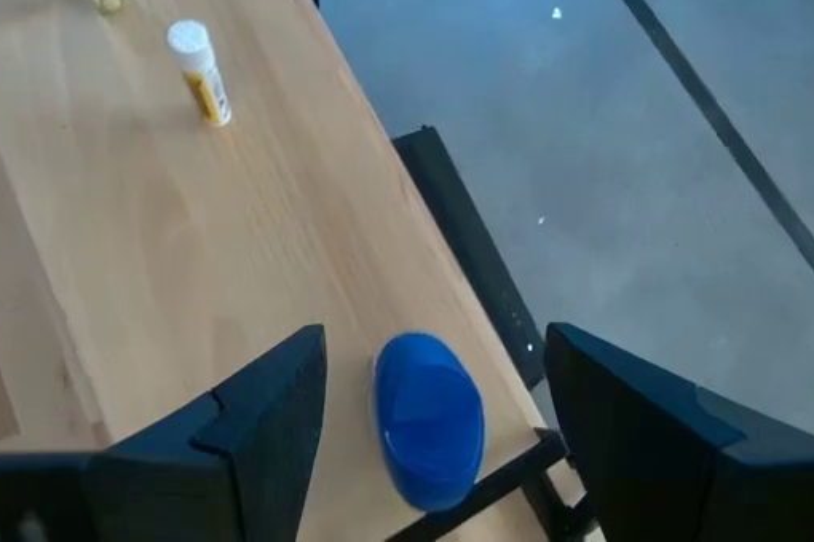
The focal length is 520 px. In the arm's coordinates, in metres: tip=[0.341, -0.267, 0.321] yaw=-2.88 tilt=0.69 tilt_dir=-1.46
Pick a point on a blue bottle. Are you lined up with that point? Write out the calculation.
Blue bottle: at (430, 418)
Going straight down, the gripper lands at: (391, 381)
Offset right in the picture: about 0.014 m
Offset up in the picture: about -0.014 m
Picture right, in the arm's axes = (cos(yaw), sin(yaw)) = (cos(-2.88), sin(-2.88)) = (-0.966, -0.259)
Picture up, in the arm's axes = (-sin(yaw), cos(yaw)) = (0.259, -0.966)
Move = offset right * picture right + offset up * picture up = 0.014 * (-0.966, -0.259) + (-0.014) * (0.259, -0.966) = (-0.017, 0.010) m
Goal = tip + move = (0.341, -0.267) + (-0.017, 0.010) = (0.324, -0.257) m
Length of the move = sqrt((-0.017)^2 + 0.010^2) = 0.01972 m
Lined up (within 0.02 m)? 0.01972 < 0.02, so yes
